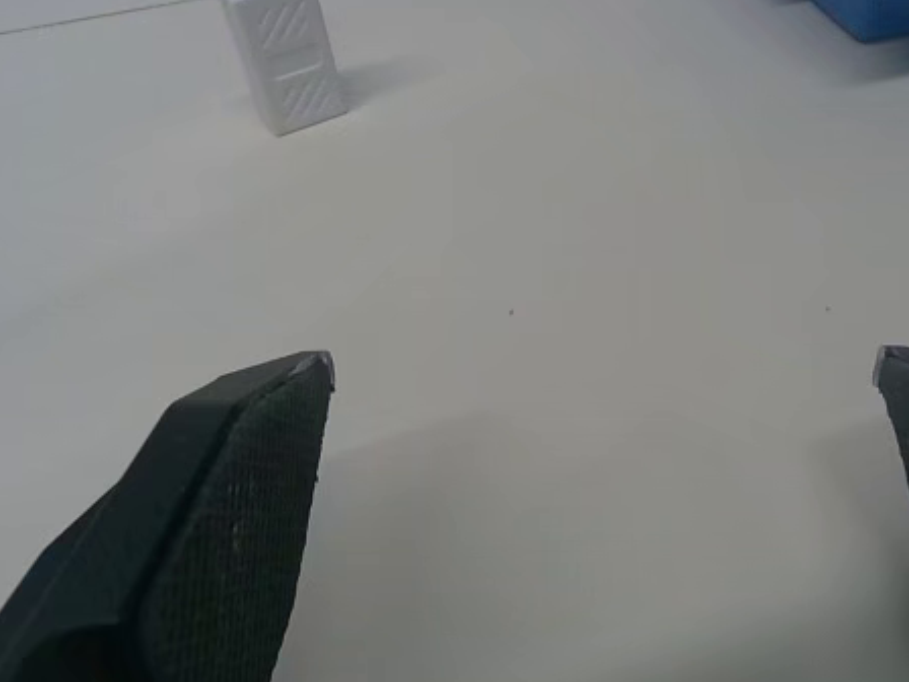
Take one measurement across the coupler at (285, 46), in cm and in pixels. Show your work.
Real span ≈ 2.2 cm
Endpoints: (240, 60), (327, 34)
Apparent span = √((327 − 240)² + (60 − 34)²) = 91 px
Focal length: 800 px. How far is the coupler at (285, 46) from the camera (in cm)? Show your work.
Distance from the camera = focal length × real span / apparent span = 800 × 2.2 / 91 = 19.3 cm
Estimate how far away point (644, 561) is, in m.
0.11
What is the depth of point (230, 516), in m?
0.07
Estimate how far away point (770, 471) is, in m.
0.11
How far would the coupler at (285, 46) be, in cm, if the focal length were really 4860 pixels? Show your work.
Distance from the camera = focal length × real span / apparent span = 4860 × 2.2 / 91 = 117.5 cm
